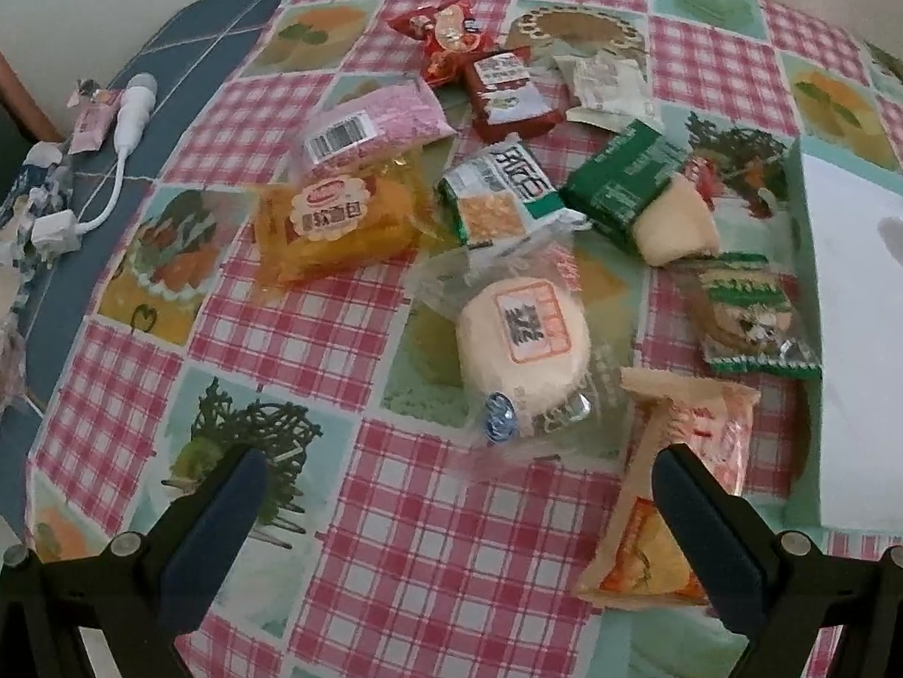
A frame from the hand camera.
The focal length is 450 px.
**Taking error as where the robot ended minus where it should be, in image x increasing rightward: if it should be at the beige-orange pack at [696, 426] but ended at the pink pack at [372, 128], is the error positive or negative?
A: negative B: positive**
A

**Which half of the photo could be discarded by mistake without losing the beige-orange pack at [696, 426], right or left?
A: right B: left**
B

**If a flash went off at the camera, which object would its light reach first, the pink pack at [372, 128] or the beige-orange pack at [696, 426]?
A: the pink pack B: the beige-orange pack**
B

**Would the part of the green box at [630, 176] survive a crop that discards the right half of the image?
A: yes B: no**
B

